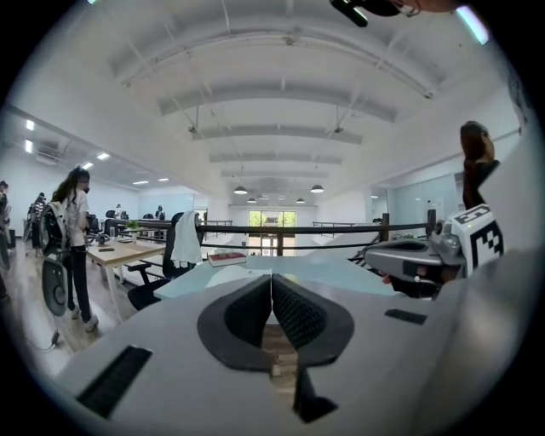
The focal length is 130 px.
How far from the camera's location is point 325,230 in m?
1.425

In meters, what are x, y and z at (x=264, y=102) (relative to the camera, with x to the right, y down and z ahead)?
(-0.172, -2.713, 2.496)

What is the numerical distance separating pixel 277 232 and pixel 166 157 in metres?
3.613

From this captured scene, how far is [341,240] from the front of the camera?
2936 mm

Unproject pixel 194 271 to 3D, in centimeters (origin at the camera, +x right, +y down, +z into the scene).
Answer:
(-50.8, 37.0, 73.4)

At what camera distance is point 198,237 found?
112.0 centimetres

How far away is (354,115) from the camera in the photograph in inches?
95.77

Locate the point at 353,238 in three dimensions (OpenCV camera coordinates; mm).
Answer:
(2113, 586, 2946)

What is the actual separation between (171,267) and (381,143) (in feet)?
18.919

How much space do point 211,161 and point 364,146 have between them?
6.118 metres

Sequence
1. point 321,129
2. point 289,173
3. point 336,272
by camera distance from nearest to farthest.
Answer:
1. point 336,272
2. point 321,129
3. point 289,173

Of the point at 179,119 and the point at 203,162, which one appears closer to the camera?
the point at 179,119

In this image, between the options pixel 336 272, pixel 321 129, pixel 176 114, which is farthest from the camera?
pixel 321 129

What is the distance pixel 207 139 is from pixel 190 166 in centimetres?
108.1

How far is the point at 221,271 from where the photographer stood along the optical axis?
2.490ft

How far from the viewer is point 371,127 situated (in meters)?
2.810

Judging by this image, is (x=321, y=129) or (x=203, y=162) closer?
(x=321, y=129)

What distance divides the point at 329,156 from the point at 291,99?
3507mm

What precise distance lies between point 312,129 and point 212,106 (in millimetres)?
2954

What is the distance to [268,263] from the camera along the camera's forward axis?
1.000 meters

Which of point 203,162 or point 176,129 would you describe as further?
point 203,162

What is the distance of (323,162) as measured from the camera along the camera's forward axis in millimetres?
5128

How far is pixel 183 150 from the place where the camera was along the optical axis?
10.963ft
